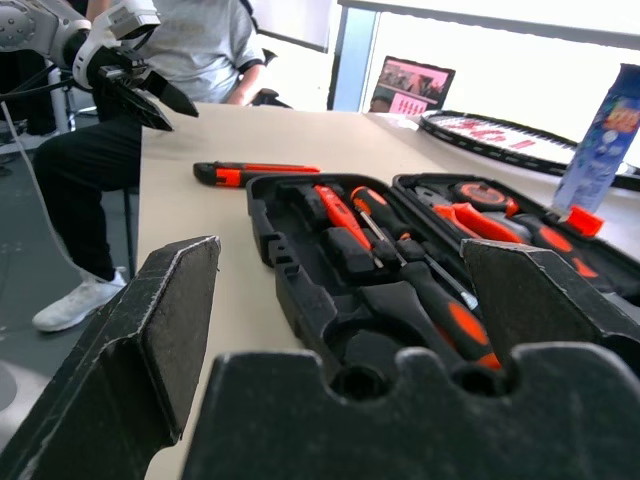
<question>Would the seated person at (189, 51) be farther from the viewpoint than the spot at (170, 268)?</question>
<answer>yes</answer>
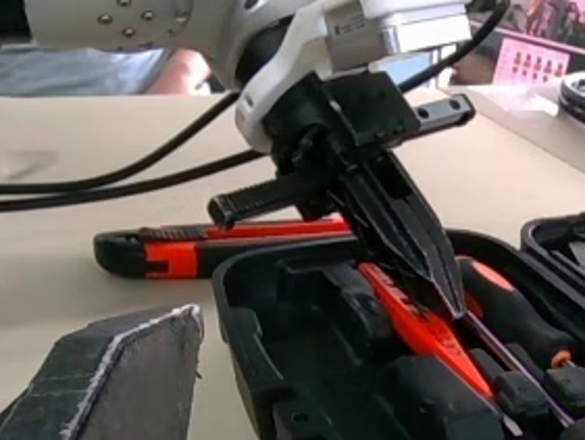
<question>Would the spot at (504, 136) be farther from the viewpoint than the spot at (315, 103)?</question>
<answer>yes</answer>
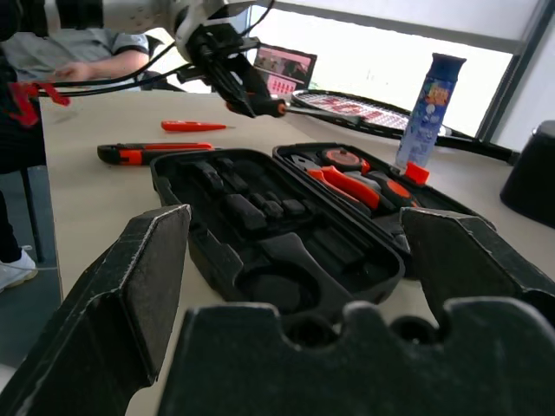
<question>Would the spot at (299, 172) be farther from the viewpoint than the seated person at (82, 54)?</question>
<answer>no</answer>
